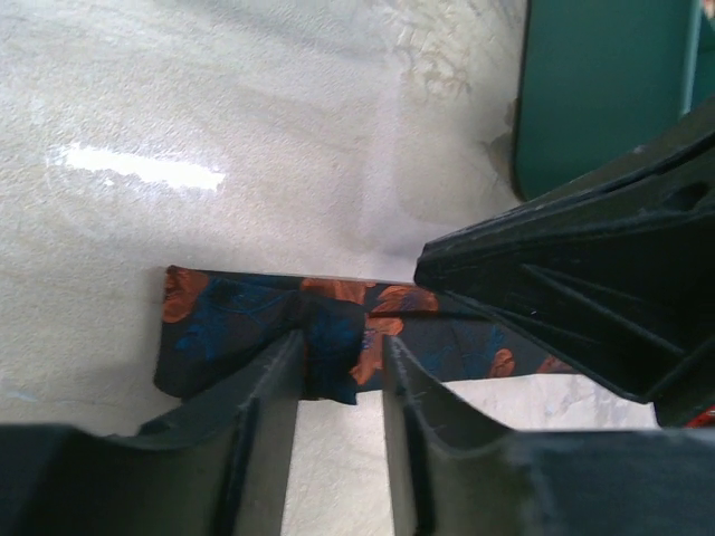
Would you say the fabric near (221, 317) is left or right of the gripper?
left
